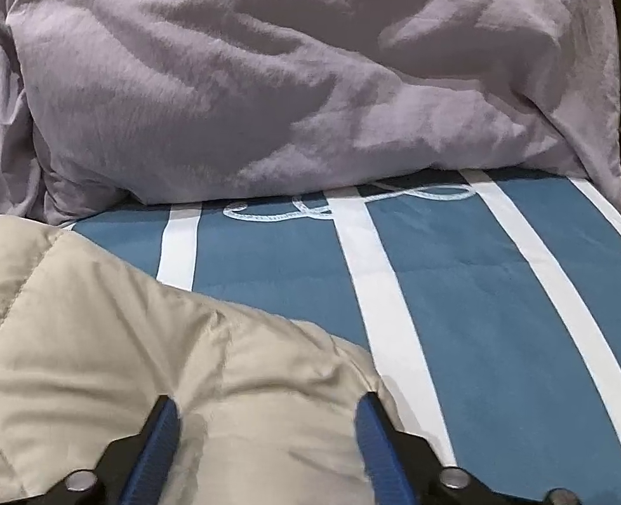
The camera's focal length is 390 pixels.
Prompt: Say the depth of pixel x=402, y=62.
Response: 28.5 centimetres

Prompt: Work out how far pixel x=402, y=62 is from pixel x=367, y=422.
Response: 27.9 centimetres

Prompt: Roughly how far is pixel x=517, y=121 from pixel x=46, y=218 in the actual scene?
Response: 45.5 centimetres

